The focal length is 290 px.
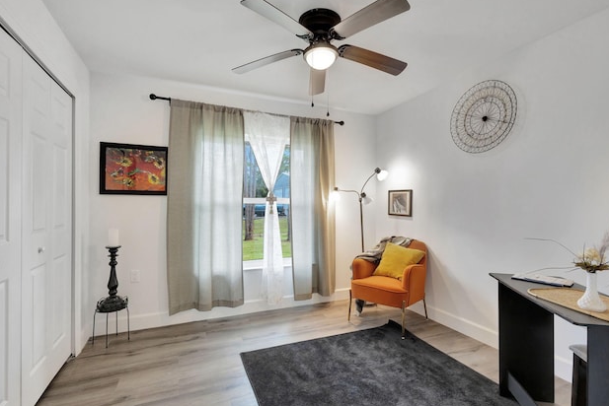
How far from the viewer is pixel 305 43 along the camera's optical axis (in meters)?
2.31

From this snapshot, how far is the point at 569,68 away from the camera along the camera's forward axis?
81.7 inches

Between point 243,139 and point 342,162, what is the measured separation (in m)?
1.38

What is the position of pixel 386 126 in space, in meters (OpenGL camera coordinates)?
(1.12, 1.04, -3.93)

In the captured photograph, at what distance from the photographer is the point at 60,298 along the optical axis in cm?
218

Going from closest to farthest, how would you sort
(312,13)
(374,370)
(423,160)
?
(312,13) < (374,370) < (423,160)

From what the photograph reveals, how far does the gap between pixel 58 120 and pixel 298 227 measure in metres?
2.42

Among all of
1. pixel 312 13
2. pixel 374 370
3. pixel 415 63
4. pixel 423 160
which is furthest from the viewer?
pixel 423 160

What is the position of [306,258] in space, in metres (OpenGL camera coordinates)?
(0.03, -0.69, -3.56)

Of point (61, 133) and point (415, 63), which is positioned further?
point (415, 63)

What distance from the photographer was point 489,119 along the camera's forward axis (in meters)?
2.61

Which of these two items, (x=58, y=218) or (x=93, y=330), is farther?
(x=93, y=330)

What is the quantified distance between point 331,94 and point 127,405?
3301 millimetres

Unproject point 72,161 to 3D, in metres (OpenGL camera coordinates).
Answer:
(-1.90, 0.34, -2.37)

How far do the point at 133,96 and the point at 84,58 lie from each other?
0.47 m

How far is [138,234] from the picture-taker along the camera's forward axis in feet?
9.61

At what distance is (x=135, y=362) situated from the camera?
234 centimetres

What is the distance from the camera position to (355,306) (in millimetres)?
3434

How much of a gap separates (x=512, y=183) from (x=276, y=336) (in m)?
2.52

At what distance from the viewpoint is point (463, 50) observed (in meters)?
2.40

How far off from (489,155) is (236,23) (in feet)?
7.84

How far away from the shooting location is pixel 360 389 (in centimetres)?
198

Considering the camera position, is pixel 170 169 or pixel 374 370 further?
pixel 170 169
